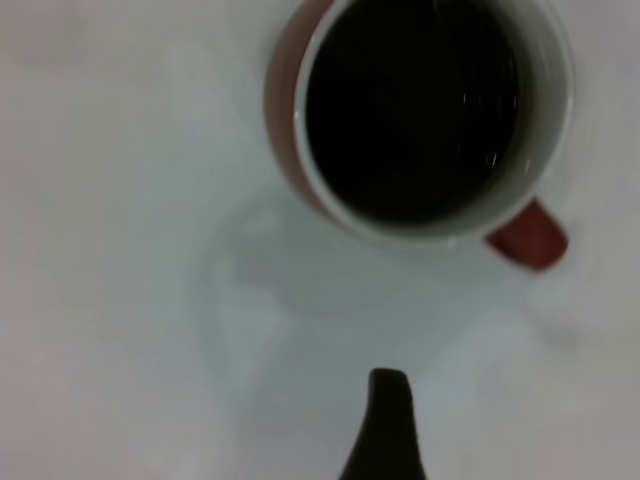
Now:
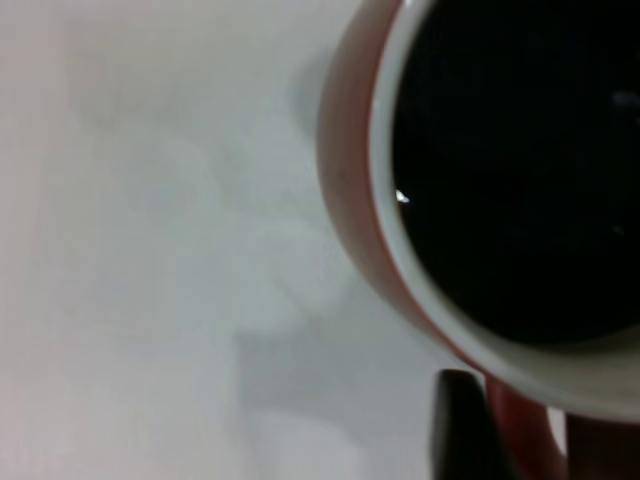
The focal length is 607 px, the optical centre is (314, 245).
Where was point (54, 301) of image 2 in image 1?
out of view
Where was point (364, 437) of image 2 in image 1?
[14, 66]
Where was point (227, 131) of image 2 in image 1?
out of view
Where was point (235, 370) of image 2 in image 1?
out of view
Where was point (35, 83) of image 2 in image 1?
out of view
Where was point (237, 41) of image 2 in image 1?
out of view
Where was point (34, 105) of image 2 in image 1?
out of view
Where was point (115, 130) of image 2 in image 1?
out of view
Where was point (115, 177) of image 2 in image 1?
out of view
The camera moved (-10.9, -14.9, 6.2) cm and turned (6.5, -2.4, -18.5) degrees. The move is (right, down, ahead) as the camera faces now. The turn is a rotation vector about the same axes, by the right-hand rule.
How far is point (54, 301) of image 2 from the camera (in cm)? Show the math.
Match in image 1: out of view, so can't triangulate
Depth by eye ≈ 20.8 cm
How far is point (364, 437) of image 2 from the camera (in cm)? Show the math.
Match in image 1: (14, 66)
Lens distortion: small
Corrected for the turn = (14, 66) rotated by (-6.5, 2.4, 18.5) degrees = (111, 63)
Shift in y = 63 - 437 = -374 px
Pixels from centre = 63 - 245 = -182 px
Depth = (focal length · move down - pixels from centre · move ahead) / shift = (607 · (-14.9) - (-182) · 6.2) / (-374) = (-9044.3 - (-1128.4)) / (-374) = -7915.9 / (-374) = 21.2 cm
